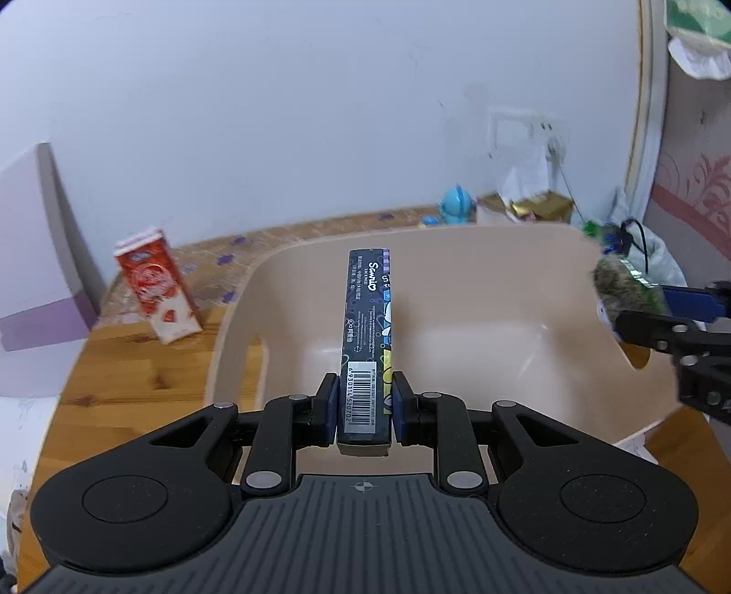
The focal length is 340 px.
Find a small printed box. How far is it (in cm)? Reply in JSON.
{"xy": [364, 415], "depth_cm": 12.3}
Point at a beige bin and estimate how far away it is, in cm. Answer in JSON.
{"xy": [493, 310], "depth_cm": 32.4}
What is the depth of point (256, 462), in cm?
6.6
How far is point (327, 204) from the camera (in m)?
0.561
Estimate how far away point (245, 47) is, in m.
0.375
